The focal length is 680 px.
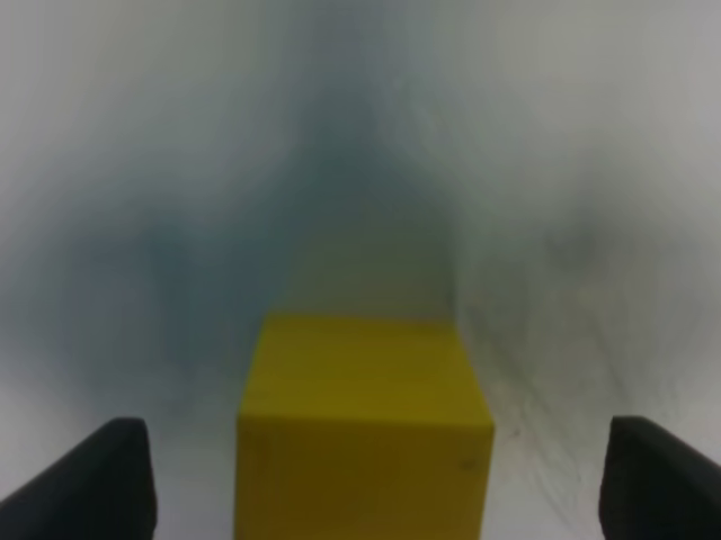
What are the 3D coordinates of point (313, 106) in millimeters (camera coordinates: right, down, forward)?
(-10, -33, 134)

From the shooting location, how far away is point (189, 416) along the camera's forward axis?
0.154 metres

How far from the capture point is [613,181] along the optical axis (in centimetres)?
14.1

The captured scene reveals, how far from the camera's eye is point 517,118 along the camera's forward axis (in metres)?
0.136

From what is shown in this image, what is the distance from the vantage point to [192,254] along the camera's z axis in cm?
14.2

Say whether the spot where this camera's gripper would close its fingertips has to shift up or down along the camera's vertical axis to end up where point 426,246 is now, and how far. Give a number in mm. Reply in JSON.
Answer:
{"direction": "up", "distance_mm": 36}

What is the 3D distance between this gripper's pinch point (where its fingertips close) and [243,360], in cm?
4.2

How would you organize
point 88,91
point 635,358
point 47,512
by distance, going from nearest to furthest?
point 47,512 < point 88,91 < point 635,358

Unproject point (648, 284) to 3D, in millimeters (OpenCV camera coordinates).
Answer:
(61, 2, 148)

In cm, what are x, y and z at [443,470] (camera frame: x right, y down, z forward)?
(1.2, 3.1, 11.0)

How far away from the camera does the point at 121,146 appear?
134mm

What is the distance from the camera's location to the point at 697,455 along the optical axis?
0.105 meters

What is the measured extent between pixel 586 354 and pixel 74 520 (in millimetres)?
109

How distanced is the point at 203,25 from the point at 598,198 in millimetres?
85

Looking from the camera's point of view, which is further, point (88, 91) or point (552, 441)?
point (552, 441)

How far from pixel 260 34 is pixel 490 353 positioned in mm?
82

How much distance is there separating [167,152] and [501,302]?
76mm

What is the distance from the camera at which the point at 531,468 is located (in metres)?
0.162

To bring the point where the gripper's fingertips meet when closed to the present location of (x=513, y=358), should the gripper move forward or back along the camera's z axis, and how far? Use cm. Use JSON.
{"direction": "forward", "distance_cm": 2.9}

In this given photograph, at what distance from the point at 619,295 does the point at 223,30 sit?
0.321 ft

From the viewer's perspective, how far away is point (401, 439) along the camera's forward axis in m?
0.108

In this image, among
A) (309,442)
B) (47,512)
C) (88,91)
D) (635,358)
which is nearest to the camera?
(47,512)

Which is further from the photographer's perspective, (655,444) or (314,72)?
(314,72)

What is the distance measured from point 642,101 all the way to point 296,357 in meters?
0.084

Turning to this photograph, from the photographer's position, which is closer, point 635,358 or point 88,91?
point 88,91

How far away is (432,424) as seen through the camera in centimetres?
10.8

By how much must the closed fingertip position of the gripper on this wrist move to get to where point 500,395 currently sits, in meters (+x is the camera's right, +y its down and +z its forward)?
(0.027, -0.003, 0.032)
